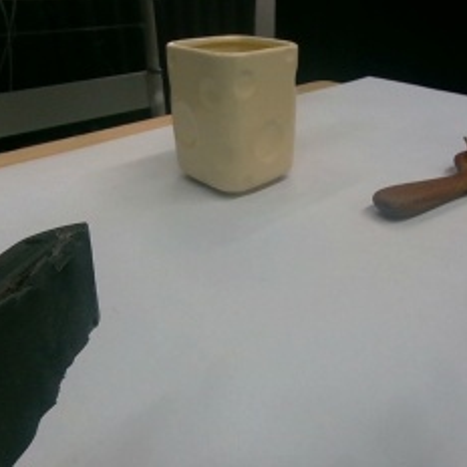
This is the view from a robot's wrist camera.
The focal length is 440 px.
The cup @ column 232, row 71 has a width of 0.099 m.
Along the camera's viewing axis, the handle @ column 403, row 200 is 0.321 m out.
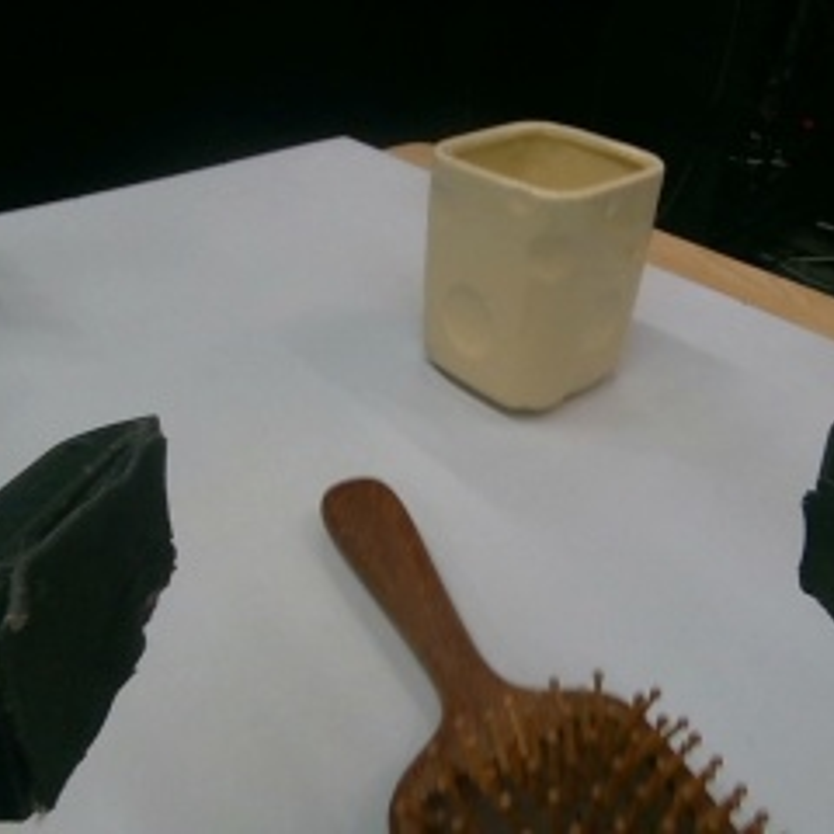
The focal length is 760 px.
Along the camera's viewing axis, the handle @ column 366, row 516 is 0.278 m out.
